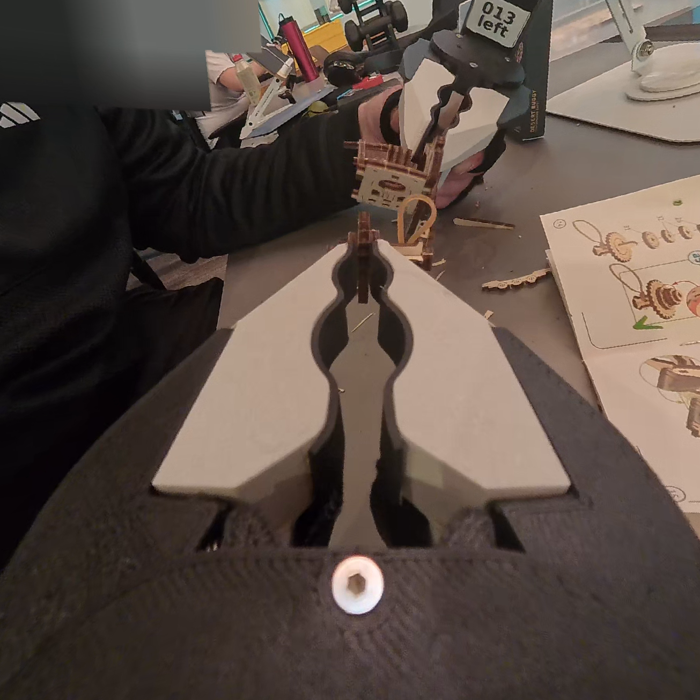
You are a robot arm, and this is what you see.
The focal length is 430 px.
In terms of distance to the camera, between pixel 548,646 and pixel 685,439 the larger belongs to pixel 685,439.
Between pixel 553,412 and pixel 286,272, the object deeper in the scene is pixel 286,272.
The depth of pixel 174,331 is 44.4 centimeters.
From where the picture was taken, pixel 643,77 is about 37.5 centimeters away.
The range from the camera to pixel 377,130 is 34.1 centimeters.
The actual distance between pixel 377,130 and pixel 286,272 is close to 15.3 centimeters.
